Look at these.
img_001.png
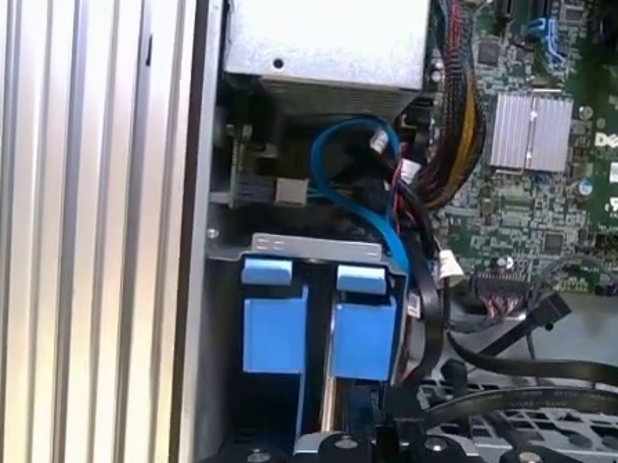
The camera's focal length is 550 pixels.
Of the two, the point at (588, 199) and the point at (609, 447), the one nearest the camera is the point at (609, 447).
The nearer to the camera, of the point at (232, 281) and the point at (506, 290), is the point at (232, 281).
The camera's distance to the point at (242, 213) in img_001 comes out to 22 cm.
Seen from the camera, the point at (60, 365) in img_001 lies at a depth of 35 cm.
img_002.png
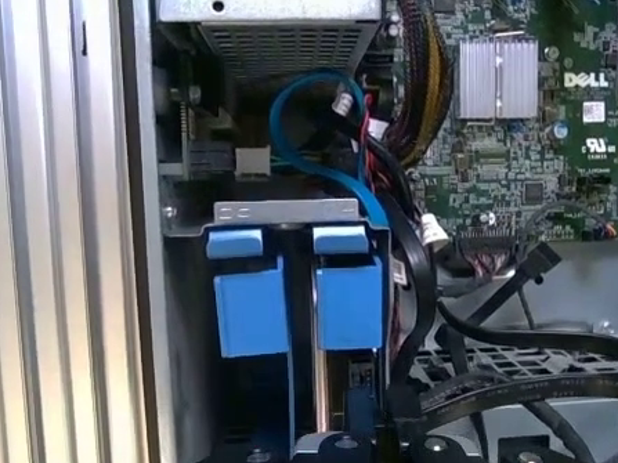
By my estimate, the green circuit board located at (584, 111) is 30 cm from the camera.
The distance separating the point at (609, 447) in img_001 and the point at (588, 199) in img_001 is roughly 14 cm.
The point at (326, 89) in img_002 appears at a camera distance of 24 cm.
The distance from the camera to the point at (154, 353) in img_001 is 35 cm.
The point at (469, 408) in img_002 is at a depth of 18 cm.
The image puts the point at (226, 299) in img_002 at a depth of 17 cm.
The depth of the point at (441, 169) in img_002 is 30 cm.
